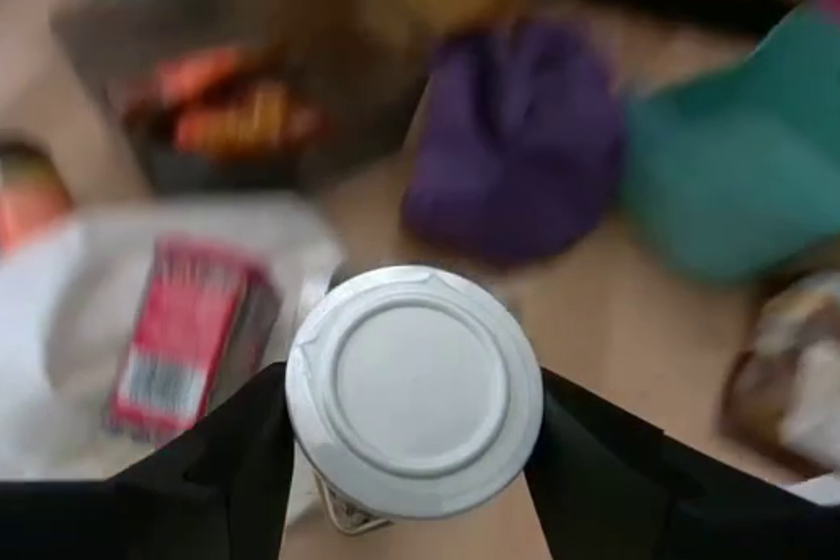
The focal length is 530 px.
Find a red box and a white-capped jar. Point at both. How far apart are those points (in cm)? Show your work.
Red box: pixel (178, 332), depth ~ 19.5 cm
White-capped jar: pixel (411, 391), depth ~ 8.6 cm
Offset across the image ~ 7.2 cm
Depth offset = 19.5 - 8.6 = 10.9 cm
Total distance = sqrt(offset across the image**2 + depth offset**2) = sqrt(7.2**2 + 10.9**2) = 13.1 cm
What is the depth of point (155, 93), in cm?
31.0
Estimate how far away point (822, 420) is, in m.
0.282
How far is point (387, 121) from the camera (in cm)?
33.2
